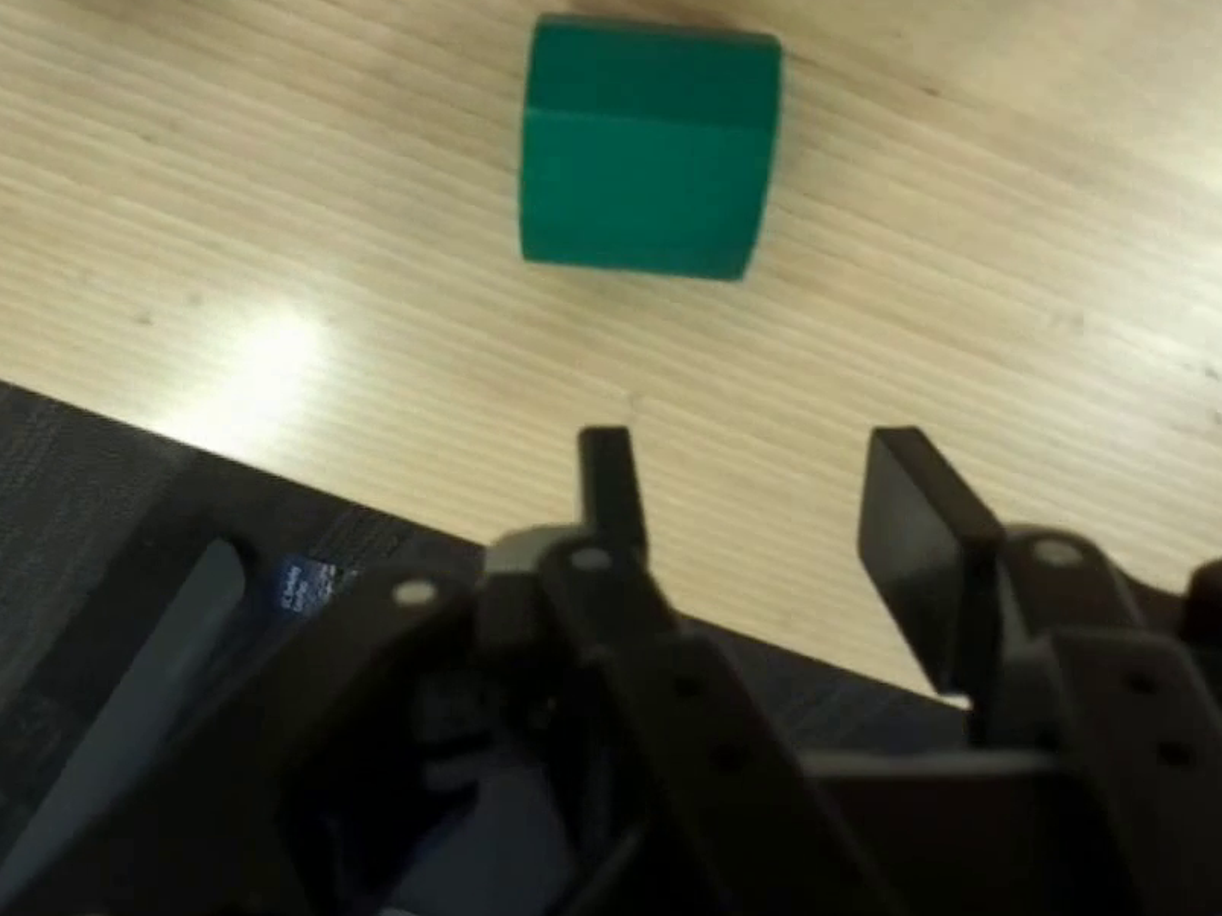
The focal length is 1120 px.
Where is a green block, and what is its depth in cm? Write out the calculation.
Position in the image: (650, 148)
Edges: (521, 135), (773, 161)
Span in pixels = sqrt((773 - 521)^2 + (161 - 135)^2) = 253 px
Physical span: about 3.7 cm
Depth = focal length * physical span / span in pixels = 1120 * 3.7 / 253 = 16.4 cm
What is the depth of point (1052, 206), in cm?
20.2
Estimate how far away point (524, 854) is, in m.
1.211
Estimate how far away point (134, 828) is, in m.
0.085
